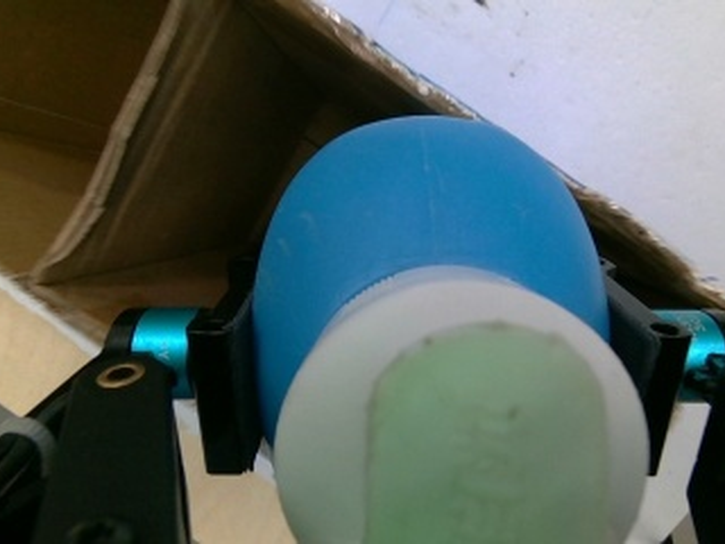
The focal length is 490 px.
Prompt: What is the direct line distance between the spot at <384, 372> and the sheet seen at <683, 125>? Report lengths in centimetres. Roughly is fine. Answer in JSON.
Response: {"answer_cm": 27}

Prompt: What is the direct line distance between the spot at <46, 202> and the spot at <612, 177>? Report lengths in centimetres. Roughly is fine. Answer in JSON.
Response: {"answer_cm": 26}

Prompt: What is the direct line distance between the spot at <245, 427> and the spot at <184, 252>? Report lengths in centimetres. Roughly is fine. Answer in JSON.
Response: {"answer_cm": 13}

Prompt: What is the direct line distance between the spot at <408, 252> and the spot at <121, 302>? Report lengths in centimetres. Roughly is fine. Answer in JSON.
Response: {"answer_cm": 10}

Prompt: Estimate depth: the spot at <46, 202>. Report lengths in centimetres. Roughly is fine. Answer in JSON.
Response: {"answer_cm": 17}

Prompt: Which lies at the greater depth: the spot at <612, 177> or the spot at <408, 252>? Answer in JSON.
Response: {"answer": "spot at <612, 177>"}

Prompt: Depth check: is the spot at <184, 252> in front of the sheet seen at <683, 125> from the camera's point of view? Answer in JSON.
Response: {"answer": true}

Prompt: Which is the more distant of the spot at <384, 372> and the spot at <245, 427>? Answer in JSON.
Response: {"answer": "spot at <245, 427>"}

